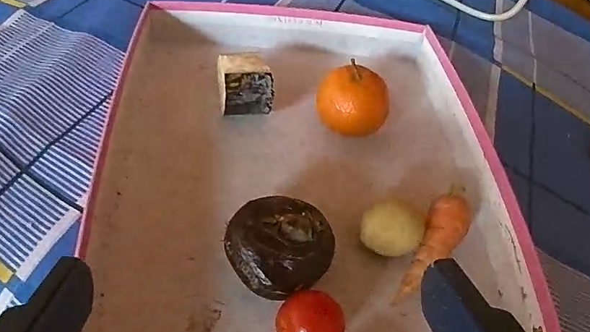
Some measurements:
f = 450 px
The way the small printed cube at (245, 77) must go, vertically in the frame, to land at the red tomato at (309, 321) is down.
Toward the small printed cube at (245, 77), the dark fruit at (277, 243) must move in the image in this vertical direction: up.
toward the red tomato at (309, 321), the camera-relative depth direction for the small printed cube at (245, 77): closer
